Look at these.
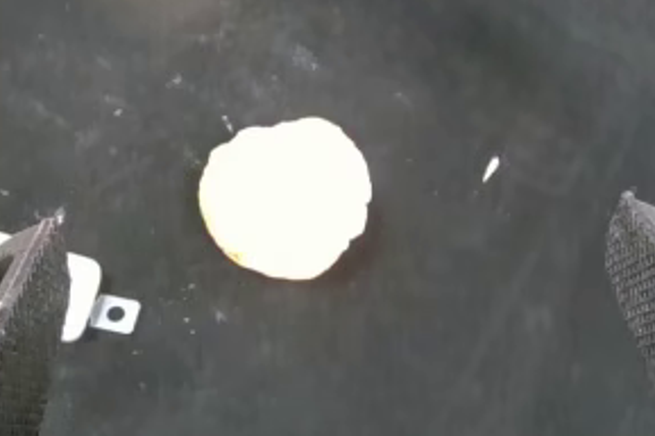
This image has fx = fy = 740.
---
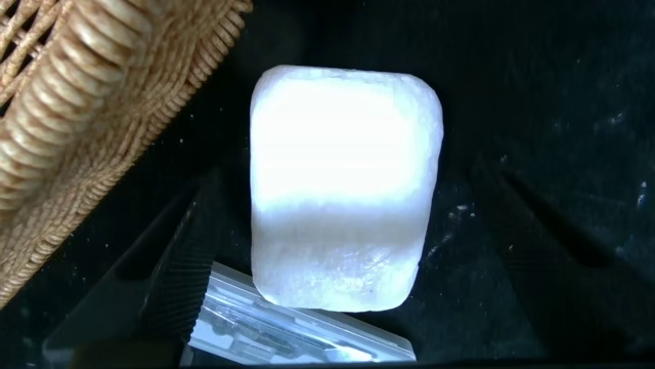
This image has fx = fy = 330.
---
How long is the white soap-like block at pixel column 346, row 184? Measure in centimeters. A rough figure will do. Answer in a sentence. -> At full length, the white soap-like block at pixel column 346, row 184 measures close to 8 centimeters.
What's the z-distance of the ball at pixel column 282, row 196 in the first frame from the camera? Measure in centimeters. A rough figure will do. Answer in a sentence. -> The distance between the lens and the ball at pixel column 282, row 196 in the first frame is 33 centimeters.
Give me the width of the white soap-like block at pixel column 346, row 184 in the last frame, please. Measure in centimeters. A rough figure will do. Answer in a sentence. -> The white soap-like block at pixel column 346, row 184 in the last frame is roughly 6 centimeters across.
